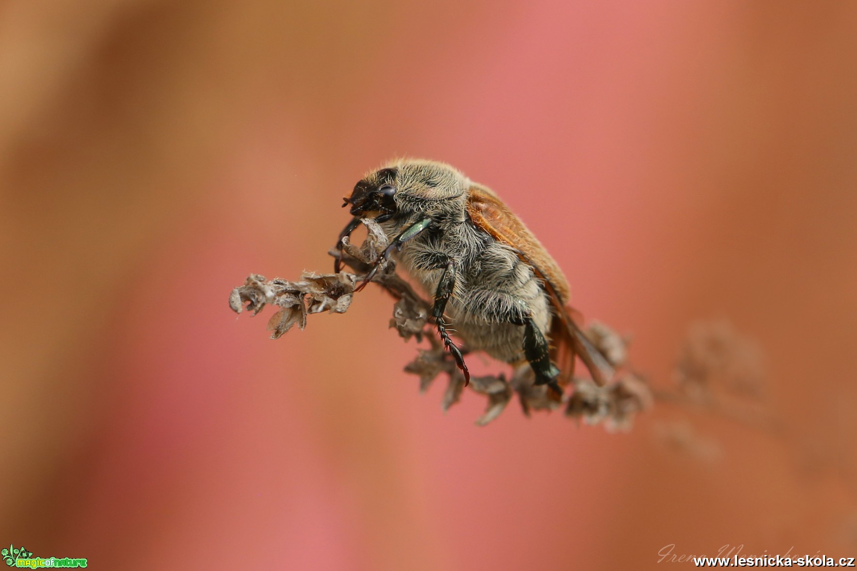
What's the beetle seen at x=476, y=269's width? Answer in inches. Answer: Looks like 0.2 inches.
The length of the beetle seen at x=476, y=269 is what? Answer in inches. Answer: I'd put the beetle seen at x=476, y=269 at 0.5 inches.
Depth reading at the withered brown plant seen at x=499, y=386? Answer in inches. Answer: Approximately 1.3 inches.
